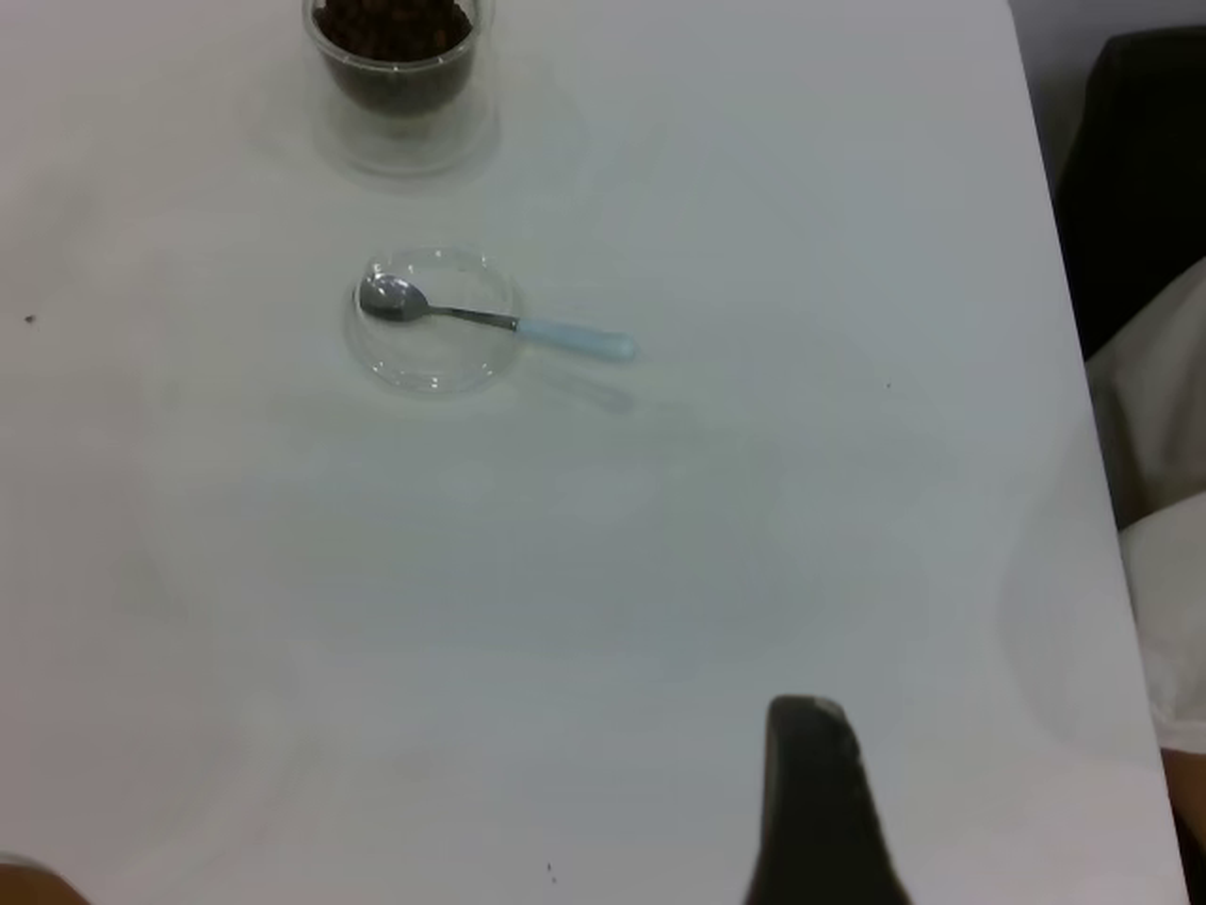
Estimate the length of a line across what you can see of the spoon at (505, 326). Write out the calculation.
Physical size ≈ 13.5 cm
Opposite edges: (359, 290), (630, 358)
Size in the image = √((630 - 359)² + (358 - 290)²) = 279 px
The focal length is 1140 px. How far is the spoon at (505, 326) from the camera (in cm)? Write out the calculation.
Depth = focal length × physical size / size in the image = 1140 × 13.5 / 279 = 55.2 cm
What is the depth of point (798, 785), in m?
0.102
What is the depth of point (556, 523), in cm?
51.3
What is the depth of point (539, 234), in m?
0.595
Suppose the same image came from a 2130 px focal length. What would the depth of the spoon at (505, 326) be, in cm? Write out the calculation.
Depth = focal length × physical size / size in the image = 2130 × 13.5 / 279 = 103.1 cm
